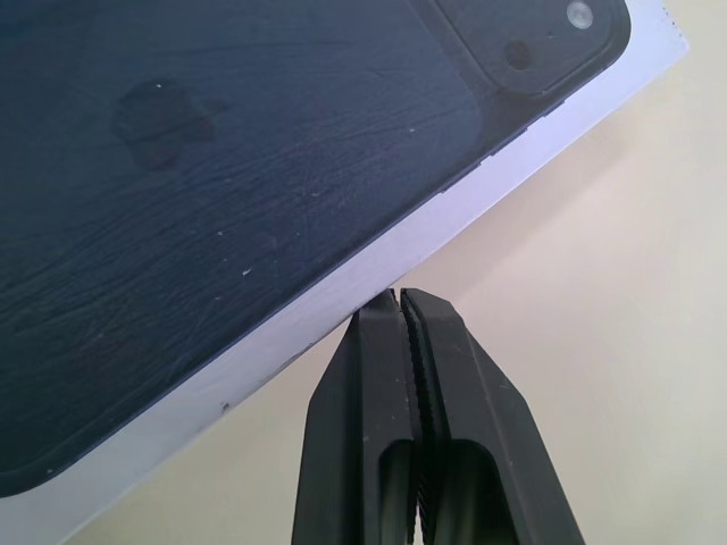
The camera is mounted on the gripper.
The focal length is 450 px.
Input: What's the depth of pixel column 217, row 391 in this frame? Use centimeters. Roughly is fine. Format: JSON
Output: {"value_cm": 8}
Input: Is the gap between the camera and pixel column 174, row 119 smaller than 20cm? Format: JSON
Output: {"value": true}
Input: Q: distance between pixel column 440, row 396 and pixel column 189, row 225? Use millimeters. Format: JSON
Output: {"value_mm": 56}
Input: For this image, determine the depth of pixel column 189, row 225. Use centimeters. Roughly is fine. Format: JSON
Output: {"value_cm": 9}
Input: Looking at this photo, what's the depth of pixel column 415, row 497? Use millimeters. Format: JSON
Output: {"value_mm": 63}
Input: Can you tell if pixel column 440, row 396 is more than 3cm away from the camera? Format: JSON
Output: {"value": true}
